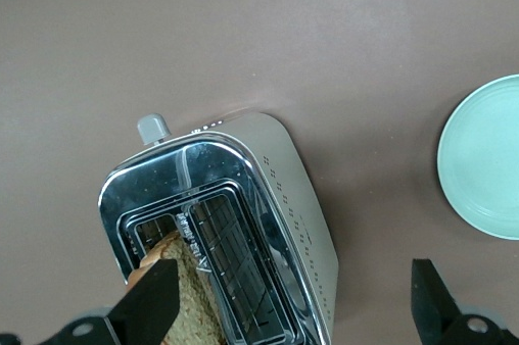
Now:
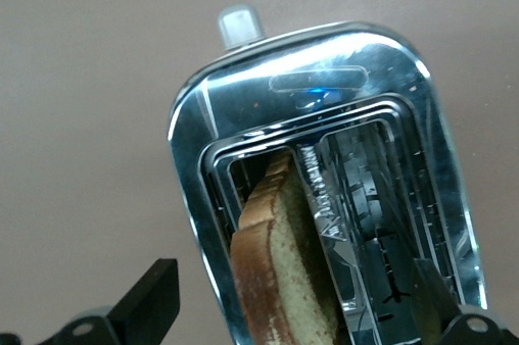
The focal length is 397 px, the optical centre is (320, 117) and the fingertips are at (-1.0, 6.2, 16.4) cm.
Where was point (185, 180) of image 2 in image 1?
[110, 237]
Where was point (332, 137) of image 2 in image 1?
[198, 205]
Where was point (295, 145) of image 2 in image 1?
[173, 212]
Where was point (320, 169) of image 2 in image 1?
[191, 227]
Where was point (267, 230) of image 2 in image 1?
[152, 268]
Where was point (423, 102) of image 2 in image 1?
[246, 182]
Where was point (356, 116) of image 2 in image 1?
[207, 193]
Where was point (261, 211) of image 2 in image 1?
[154, 256]
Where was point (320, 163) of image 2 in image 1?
[190, 223]
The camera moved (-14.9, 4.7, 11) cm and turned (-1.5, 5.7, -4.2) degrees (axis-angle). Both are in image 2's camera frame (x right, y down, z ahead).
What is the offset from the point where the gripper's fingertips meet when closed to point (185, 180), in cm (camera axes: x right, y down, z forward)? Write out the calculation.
Match in image 1: (110, 237)
Lens distortion: small
Without the rotation = (110, 237) rotated by (1.5, -5.7, 4.2) degrees = (50, 215)
Disparity in x = 50 - 185 = -135 px
Pixels from centre = 50 - 320 = -270 px
Depth = (focal length · move right - pixels from centre · move ahead) / disparity = (397 · (-14.9) - (-270) · 11) / (-135) = (-5915.3 - (-2970)) / (-135) = -2945.3 / (-135) = 21.8 cm
Right of the camera = (x - centre x) · depth / focal length = (185 - 320) · 21.8 / 397 = -7.4 cm
Down from the camera = (y - centre y) · depth / focal length = (180 - 117) · 21.8 / 397 = 3.5 cm
Offset = (right, down, depth) - fingertips = (-7.4, 3.5, 21.8) - (-1.0, 6.2, 16.4) = (-6.4, -2.7, 5.4) cm
Between the fingers? no
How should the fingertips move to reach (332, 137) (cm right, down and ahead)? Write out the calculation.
Match in image 1: (198, 205)
Lens distortion: small
Without the rotation = (198, 205) rotated by (1.5, -5.7, 4.2) degrees = (148, 186)
Disparity in x = 148 - 332 = -184 px
Pixels from centre = 148 - 320 = -172 px
Depth = (focal length · move right - pixels from centre · move ahead) / disparity = (397 · (-14.9) - (-172) · 11) / (-184) = (-5915.3 - (-1892)) / (-184) = -4023.3 / (-184) = 21.9 cm
Right of the camera = (x - centre x) · depth / focal length = (332 - 320) · 21.9 / 397 = 0.7 cm
Down from the camera = (y - centre y) · depth / focal length = (137 - 117) · 21.9 / 397 = 1.1 cm
Offset = (right, down, depth) - fingertips = (0.7, 1.1, 21.9) - (-1.0, 6.2, 16.4) = (1.7, -5.1, 5.5) cm
Between the fingers? no
